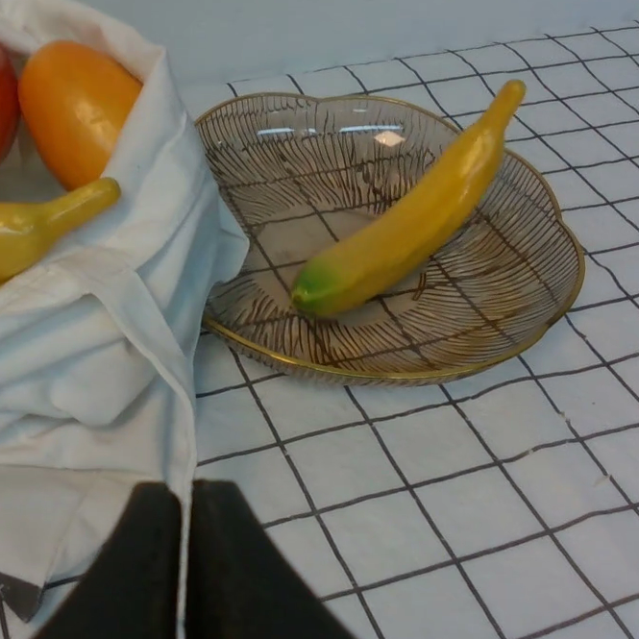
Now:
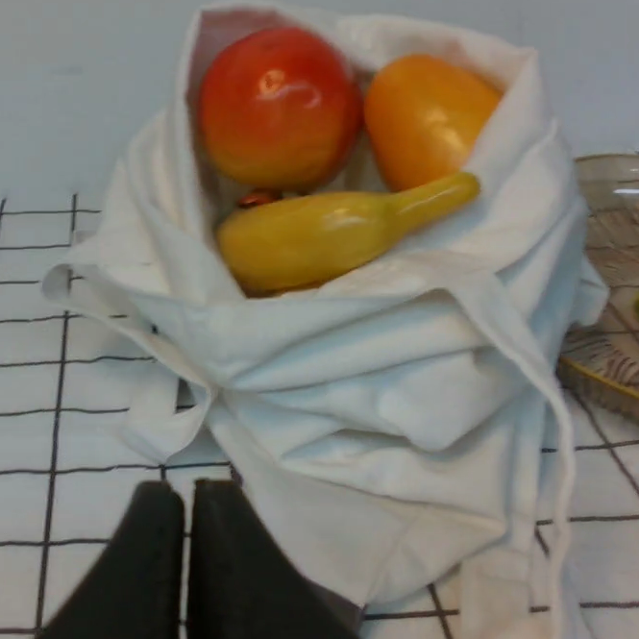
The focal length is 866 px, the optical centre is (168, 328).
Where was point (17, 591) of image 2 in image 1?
out of view
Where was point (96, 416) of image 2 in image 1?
out of view
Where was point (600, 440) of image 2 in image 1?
[242, 379]
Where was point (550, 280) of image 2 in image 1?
[188, 264]
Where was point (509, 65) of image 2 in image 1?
[144, 61]
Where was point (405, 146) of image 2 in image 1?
[55, 141]
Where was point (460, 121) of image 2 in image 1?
[105, 114]
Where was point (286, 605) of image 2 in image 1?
on the gripper
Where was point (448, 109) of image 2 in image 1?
[94, 101]
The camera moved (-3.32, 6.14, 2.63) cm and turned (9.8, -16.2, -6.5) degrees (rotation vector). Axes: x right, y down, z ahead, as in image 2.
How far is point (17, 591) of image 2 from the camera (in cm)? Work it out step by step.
In image 1: out of view, so can't triangulate
Depth ~ 31.8 cm
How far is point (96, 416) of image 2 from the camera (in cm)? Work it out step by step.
In image 1: out of view, so can't triangulate
Depth ~ 39.8 cm
